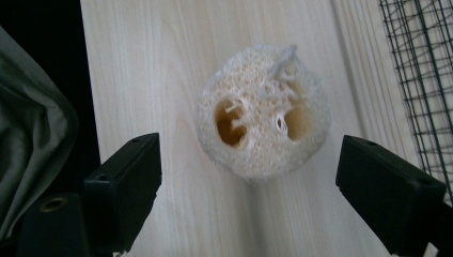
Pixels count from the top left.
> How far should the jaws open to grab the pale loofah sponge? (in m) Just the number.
0.059
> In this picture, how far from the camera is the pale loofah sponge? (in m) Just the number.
0.104
